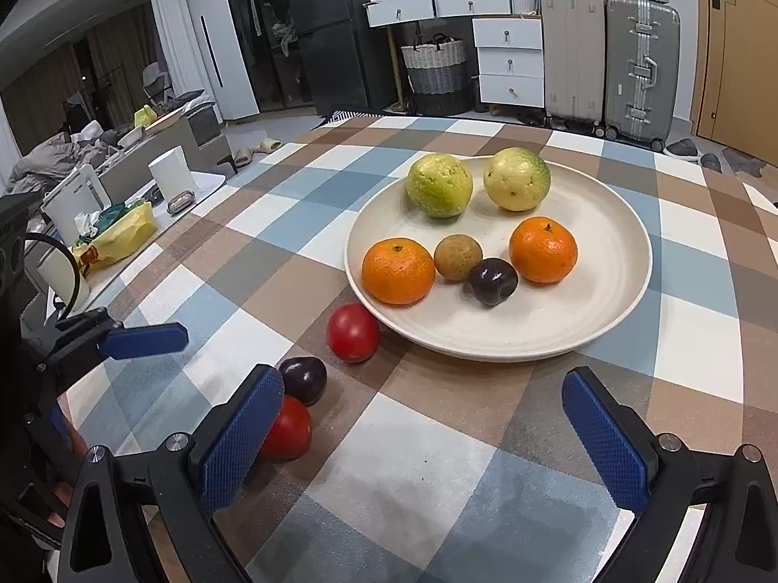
Determine the physical width of the large green-yellow fruit at (516, 174). (Unit: inches) Answer: 2.1 inches
In this image, which is closer: the large green-yellow fruit at (516, 174) or the cream plate? Answer: The cream plate
How long would a straight line from the large green-yellow fruit at (516, 174) to the cream plate at (544, 322) be (inches)? Answer: 4.6 inches
